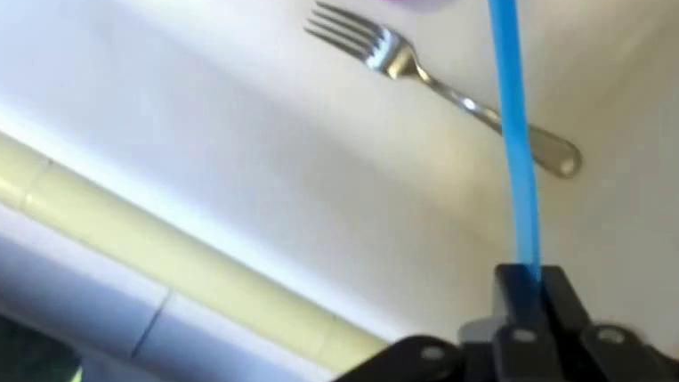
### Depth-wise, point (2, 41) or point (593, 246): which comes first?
point (2, 41)

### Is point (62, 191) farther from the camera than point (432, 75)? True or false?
false

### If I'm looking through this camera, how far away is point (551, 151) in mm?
~457 mm

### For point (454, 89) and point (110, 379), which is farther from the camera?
point (454, 89)

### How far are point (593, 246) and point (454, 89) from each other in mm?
~160 mm

